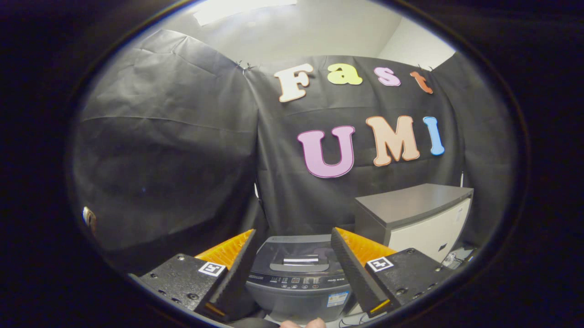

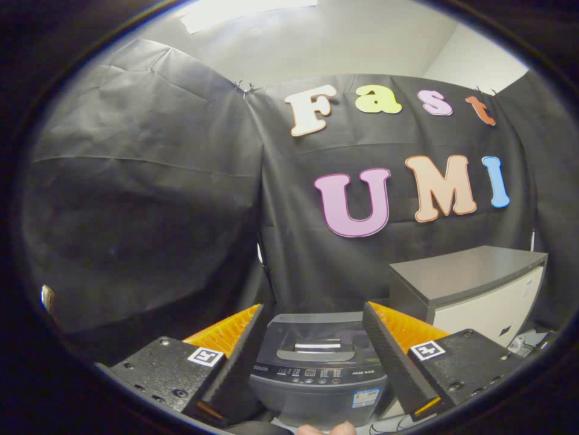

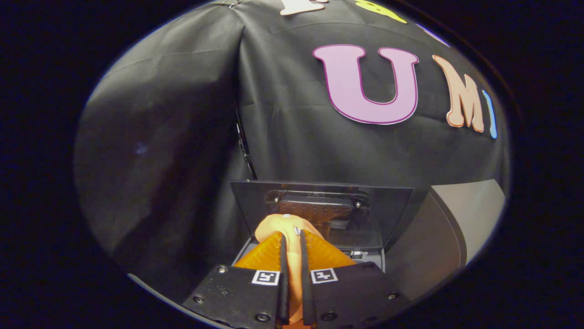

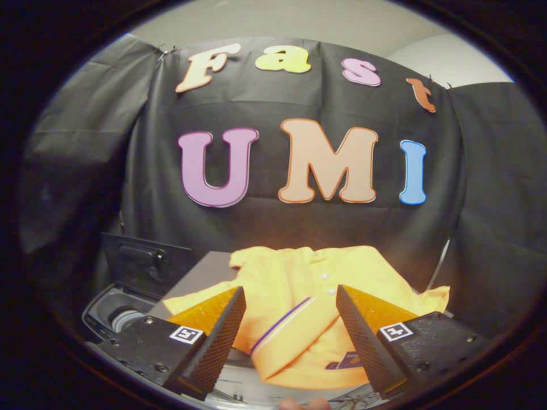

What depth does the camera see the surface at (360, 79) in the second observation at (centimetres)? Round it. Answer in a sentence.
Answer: I'd say 33cm.
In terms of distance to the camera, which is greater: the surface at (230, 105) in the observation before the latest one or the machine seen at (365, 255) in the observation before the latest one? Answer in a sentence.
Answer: The surface at (230, 105) in the observation before the latest one is more distant.
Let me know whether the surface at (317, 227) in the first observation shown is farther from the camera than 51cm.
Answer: No
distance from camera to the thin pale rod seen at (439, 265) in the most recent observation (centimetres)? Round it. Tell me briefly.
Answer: Around 62cm.
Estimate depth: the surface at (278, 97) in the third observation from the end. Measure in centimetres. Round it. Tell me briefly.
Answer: Close to 40cm.
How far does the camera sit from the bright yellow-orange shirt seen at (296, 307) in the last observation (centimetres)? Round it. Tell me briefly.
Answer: 16cm.
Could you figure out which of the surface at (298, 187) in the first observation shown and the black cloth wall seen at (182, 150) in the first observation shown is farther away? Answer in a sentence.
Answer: The farther one is the surface at (298, 187) in the first observation shown.
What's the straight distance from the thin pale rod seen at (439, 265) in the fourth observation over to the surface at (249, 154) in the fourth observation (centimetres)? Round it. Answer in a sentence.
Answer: It's about 106cm.
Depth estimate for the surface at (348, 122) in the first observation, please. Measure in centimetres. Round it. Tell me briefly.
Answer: Maybe 35cm.
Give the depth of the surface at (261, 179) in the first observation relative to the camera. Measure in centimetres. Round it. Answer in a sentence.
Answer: I'd say 39cm.
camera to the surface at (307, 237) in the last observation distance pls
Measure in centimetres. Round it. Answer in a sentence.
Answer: It's roughly 63cm from the lens.
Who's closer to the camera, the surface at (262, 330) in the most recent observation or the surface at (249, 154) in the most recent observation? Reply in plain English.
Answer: The surface at (262, 330) in the most recent observation, it seems.
